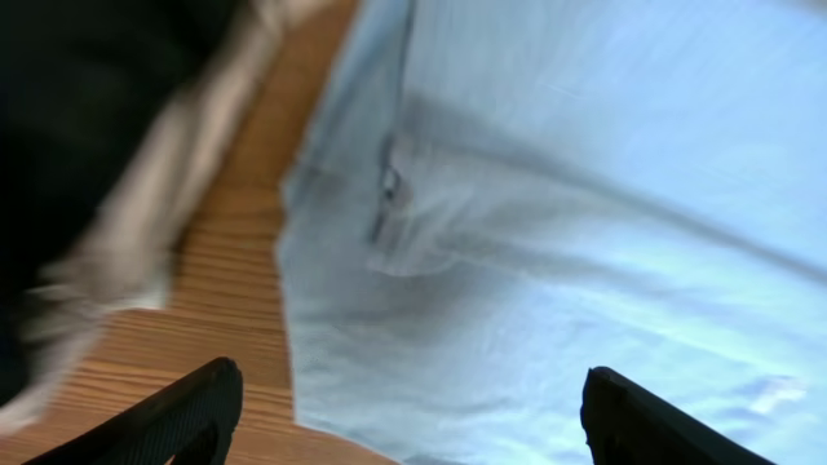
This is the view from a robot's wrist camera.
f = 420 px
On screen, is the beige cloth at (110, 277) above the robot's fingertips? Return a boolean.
True
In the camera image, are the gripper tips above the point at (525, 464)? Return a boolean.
True
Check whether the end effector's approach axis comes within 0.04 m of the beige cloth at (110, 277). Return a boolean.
False
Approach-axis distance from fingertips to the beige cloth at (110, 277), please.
5.7 cm
